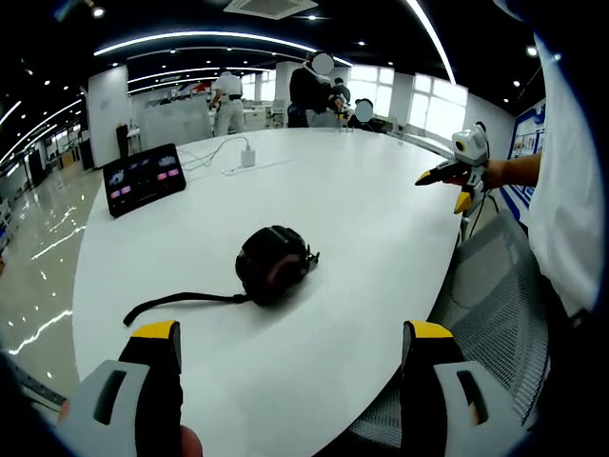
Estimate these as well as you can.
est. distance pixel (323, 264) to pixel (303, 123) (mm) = 1494
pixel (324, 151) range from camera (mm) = 839
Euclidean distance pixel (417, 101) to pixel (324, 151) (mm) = 5093
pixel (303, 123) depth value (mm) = 1475
